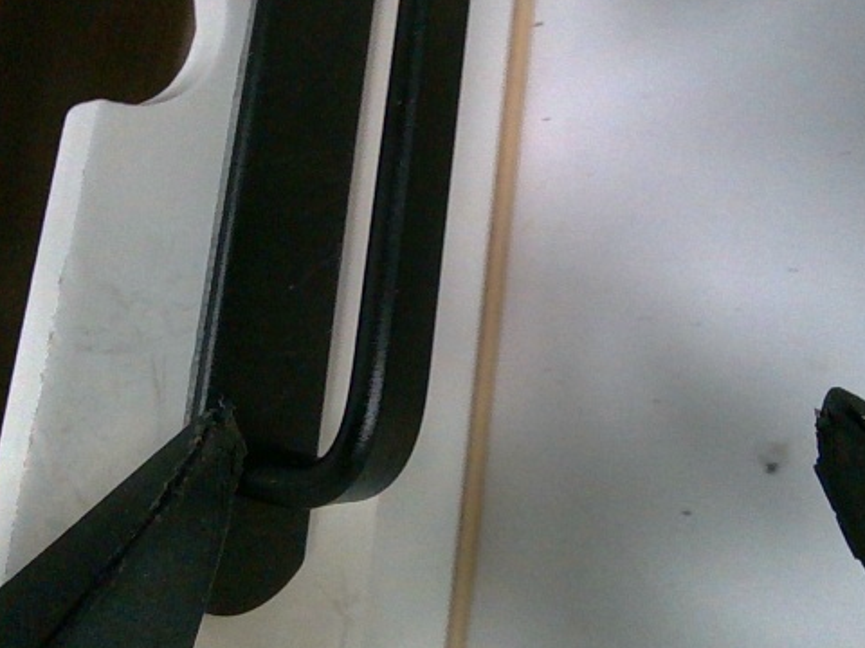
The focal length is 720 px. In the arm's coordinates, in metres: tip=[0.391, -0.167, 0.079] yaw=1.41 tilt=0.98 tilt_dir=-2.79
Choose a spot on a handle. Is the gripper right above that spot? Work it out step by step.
Handle: at (408, 164)
Going straight down, the gripper lands at: (762, 434)
Offset right in the image: about -0.015 m
Offset up in the image: about 0.037 m
Image right, in the arm's axes = (cos(yaw), sin(yaw)) = (cos(1.41), sin(1.41)) = (0.160, 0.987)
Image up, in the arm's axes = (-sin(yaw), cos(yaw)) = (-0.987, 0.160)
Move = offset right * image right + offset up * image up = -0.015 * (0.160, 0.987) + 0.037 * (-0.987, 0.160) = (-0.039, -0.009) m
Goal = tip + move = (0.391, -0.167) + (-0.039, -0.009) = (0.352, -0.176) m
Length of the move = sqrt((-0.039)^2 + (-0.009)^2) = 0.040 m
Lined up (within 0.02 m)? 0.040 >= 0.02, so no
